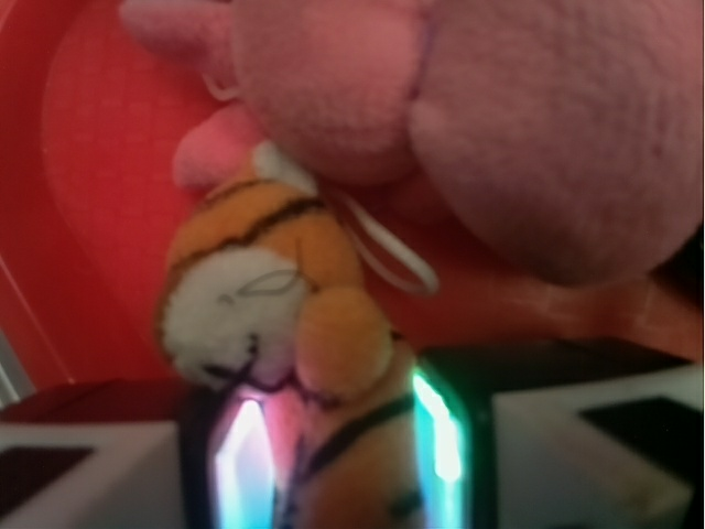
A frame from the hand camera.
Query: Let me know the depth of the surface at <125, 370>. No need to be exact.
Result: approximately 7 cm
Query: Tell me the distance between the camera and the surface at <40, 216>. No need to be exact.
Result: approximately 8 cm
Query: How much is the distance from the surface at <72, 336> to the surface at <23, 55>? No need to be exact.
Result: approximately 6 cm
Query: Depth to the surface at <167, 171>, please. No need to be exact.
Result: approximately 7 cm
